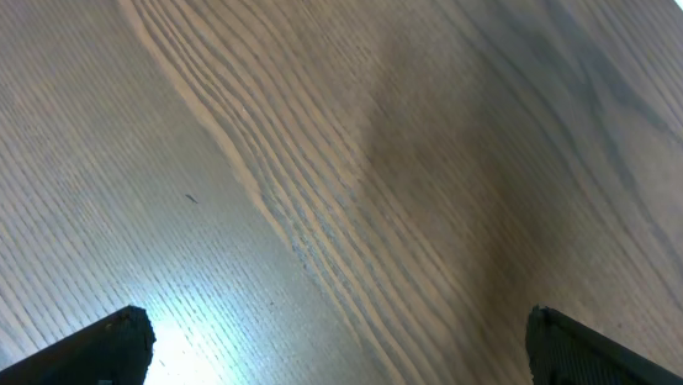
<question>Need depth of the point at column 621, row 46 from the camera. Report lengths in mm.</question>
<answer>305 mm.</answer>
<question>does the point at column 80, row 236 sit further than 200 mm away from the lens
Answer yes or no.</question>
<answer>Yes.</answer>
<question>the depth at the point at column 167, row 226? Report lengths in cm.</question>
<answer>26.9 cm.</answer>
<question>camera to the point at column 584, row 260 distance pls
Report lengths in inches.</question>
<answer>11.3 in.</answer>
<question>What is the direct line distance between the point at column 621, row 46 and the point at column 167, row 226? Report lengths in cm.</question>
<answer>36.0 cm.</answer>
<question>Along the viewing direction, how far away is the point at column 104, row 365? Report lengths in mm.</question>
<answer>77 mm.</answer>
